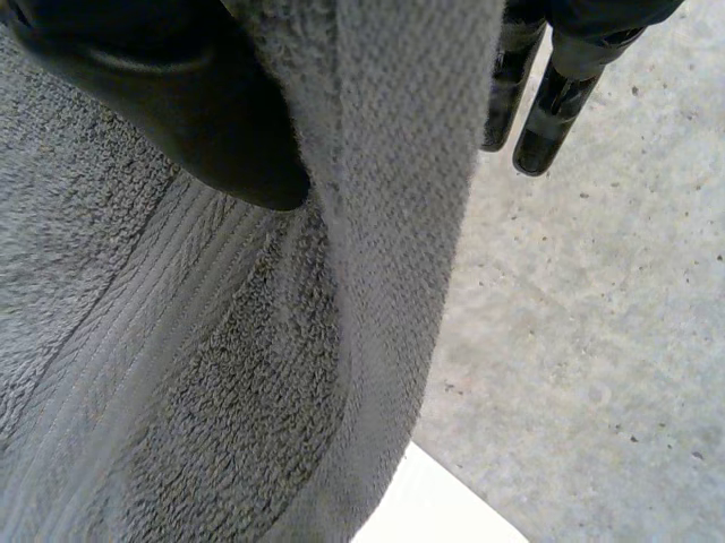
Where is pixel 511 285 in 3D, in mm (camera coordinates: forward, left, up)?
(653, -224, -26)

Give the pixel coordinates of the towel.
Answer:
(228, 375)

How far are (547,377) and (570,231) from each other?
21.1 cm

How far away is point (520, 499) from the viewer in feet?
2.13

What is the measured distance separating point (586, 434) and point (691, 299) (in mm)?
231

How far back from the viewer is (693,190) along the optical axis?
1.909ft

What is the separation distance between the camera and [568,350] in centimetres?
63.0

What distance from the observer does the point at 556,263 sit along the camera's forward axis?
634 mm

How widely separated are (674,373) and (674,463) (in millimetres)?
119

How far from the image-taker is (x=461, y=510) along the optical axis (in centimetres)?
60.3

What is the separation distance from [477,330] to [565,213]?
0.692 ft

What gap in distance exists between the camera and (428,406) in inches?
27.24

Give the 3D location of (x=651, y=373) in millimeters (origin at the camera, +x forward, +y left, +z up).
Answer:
(596, -396, -143)

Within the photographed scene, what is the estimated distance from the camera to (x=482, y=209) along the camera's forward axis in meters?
0.67

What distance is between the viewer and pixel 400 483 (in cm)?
57.3
